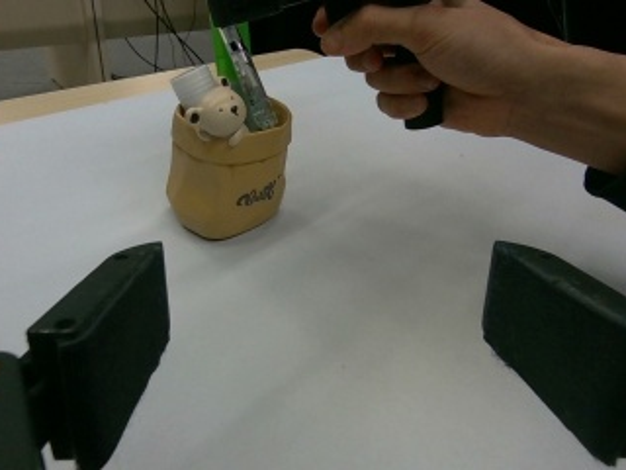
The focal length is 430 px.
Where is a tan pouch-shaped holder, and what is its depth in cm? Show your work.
Location: (225, 183)
Edge pixels: (171, 168), (284, 168)
Apparent size = 284 − 171 = 113 px
Actual size ≈ 7.4 cm
Distance = focal length × actual size ÷ apparent size = 430 × 7.4 ÷ 113 = 28.2 cm
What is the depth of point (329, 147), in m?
0.422
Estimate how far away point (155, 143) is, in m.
0.383
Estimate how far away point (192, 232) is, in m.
0.298
